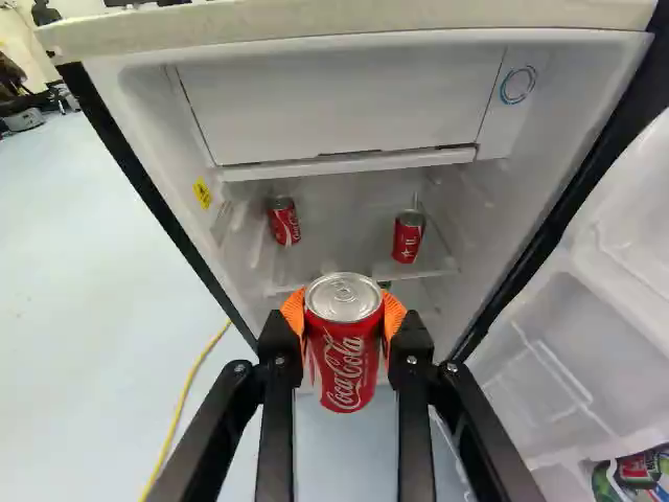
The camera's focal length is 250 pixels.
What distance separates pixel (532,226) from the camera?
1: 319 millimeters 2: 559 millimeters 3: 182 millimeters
1: 319 millimeters
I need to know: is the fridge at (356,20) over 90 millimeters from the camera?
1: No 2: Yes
2: Yes
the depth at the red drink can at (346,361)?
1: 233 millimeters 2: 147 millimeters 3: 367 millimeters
2: 147 millimeters
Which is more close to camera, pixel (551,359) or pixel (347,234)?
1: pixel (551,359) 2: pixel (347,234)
1: pixel (551,359)
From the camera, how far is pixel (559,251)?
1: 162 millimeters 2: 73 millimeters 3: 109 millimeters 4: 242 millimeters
4: 242 millimeters
